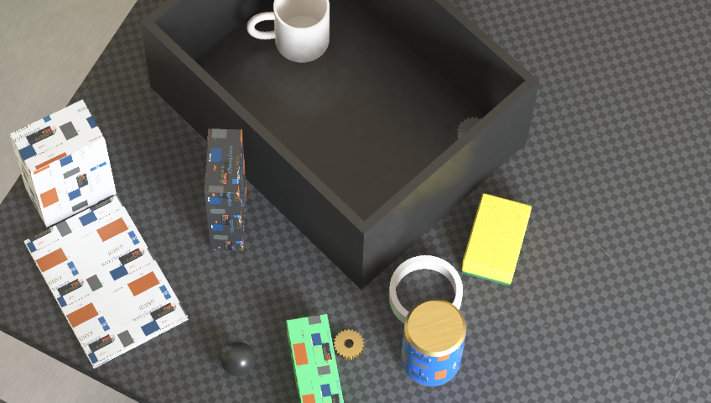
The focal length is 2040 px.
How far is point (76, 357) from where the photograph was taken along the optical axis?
99.63 inches

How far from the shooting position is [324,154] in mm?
2652

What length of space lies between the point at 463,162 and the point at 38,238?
1.791 feet

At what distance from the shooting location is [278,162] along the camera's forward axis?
8.165ft

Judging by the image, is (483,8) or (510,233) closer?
(510,233)

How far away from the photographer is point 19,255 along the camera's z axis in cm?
258.8

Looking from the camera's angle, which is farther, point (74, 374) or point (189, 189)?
point (74, 374)

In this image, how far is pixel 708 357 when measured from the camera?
254.3 cm

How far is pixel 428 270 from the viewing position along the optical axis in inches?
101.87

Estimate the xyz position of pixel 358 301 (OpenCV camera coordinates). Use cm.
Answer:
(0.4, 12.6, 256.8)

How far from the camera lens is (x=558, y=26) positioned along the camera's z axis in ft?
8.998

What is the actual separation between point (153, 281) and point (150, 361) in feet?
0.338

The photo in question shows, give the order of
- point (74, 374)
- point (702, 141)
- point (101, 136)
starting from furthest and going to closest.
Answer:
point (74, 374), point (702, 141), point (101, 136)

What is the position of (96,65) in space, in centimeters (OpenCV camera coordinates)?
(-34.2, -18.0, 270.7)

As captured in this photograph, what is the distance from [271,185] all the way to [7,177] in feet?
2.839

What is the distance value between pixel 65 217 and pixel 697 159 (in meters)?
0.819

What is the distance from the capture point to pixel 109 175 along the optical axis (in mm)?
2573
